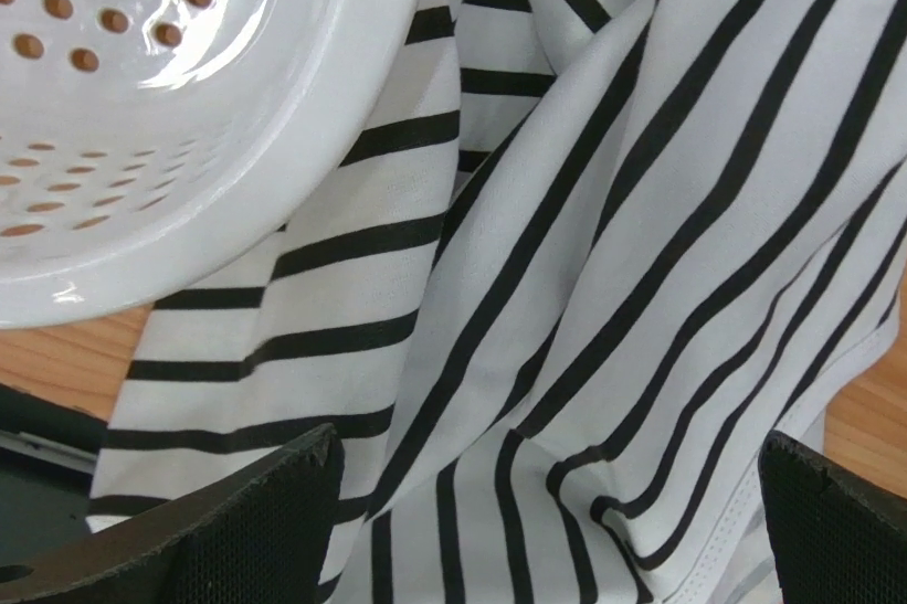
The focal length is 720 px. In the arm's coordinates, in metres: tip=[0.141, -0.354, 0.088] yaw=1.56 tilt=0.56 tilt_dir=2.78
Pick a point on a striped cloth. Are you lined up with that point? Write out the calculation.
Striped cloth: at (554, 328)
Spot straight below the gripper: (523, 395)
Gap right in the picture ≈ 0.007 m
Gap up in the picture ≈ 0.017 m
Picture right, in the arm's axes = (cos(yaw), sin(yaw)) = (cos(1.56), sin(1.56)) = (0.011, 1.000)
Picture up, in the arm's axes = (-sin(yaw), cos(yaw)) = (-1.000, 0.011)
Move = gap right × picture right + gap up × picture up = 0.007 × (0.011, 1.000) + 0.017 × (-1.000, 0.011) = (-0.017, 0.007) m
Target = tip + move = (0.141, -0.354) + (-0.017, 0.007) = (0.124, -0.347) m
Distance to move = √((-0.017)² + 0.007²) = 0.018 m
Lined up (within 0.02 m)? 0.018 < 0.02, so yes
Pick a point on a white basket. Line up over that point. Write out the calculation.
White basket: at (102, 105)
Spot straight below the gripper: (523, 395)
Gap right in the picture ≈ -0.097 m
Gap up in the picture ≈ 0.067 m
Picture right, in the arm's axes = (cos(yaw), sin(yaw)) = (cos(1.56), sin(1.56)) = (0.011, 1.000)
Picture up, in the arm's axes = (-sin(yaw), cos(yaw)) = (-1.000, 0.011)
Move = gap right × picture right + gap up × picture up = -0.097 × (0.011, 1.000) + 0.067 × (-1.000, 0.011) = (-0.068, -0.096) m
Target = tip + move = (0.141, -0.354) + (-0.068, -0.096) = (0.073, -0.450) m
Distance to move = √((-0.068)² + (-0.096)²) = 0.118 m
Lined up before moving (within 0.02 m)? 0.118 ≥ 0.02, so no
